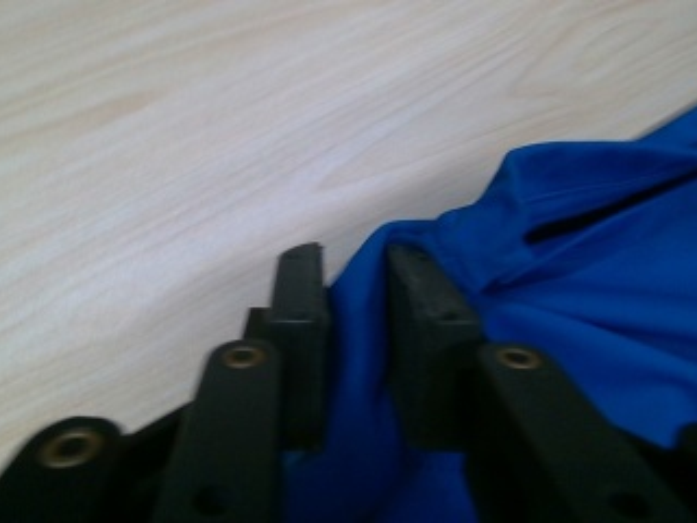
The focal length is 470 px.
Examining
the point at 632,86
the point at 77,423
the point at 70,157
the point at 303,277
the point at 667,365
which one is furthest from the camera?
the point at 632,86

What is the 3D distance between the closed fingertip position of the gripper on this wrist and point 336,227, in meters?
0.041

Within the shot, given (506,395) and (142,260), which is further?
(142,260)

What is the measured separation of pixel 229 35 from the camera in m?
0.165

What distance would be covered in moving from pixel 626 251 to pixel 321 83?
0.361 feet

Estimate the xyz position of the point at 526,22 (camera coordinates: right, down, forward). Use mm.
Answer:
(64, -86, 175)

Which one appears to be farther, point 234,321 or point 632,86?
point 632,86

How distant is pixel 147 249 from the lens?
14.4 centimetres

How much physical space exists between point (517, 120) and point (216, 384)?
0.459ft

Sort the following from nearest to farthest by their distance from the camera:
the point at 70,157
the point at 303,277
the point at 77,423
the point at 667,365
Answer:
the point at 77,423
the point at 303,277
the point at 667,365
the point at 70,157

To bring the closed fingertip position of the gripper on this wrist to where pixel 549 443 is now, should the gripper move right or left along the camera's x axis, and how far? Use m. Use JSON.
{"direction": "right", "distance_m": 0.023}

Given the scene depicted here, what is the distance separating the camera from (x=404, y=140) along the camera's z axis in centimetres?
15.9

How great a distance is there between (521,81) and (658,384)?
0.105 m

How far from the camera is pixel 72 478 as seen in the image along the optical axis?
5.3cm

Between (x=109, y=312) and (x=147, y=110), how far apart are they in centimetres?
6.9

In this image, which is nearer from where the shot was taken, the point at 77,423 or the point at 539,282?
the point at 77,423

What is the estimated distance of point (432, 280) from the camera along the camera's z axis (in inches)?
3.72

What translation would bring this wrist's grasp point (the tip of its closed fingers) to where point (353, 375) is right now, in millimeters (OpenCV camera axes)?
(0, 15, -19)

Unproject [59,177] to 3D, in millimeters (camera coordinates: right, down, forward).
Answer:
(-95, -27, 147)

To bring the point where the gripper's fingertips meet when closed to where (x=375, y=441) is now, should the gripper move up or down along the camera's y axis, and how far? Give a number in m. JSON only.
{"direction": "down", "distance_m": 0.030}

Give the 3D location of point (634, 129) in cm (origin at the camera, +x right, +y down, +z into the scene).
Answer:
(9.6, -4.5, 16.6)

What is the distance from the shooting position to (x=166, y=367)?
0.136 meters

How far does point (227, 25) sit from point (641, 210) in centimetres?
14.9

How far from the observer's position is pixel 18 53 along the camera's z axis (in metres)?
0.157

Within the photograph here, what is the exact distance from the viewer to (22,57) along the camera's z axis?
0.157 meters

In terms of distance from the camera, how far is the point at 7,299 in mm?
137

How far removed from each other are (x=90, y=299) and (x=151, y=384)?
0.107 ft
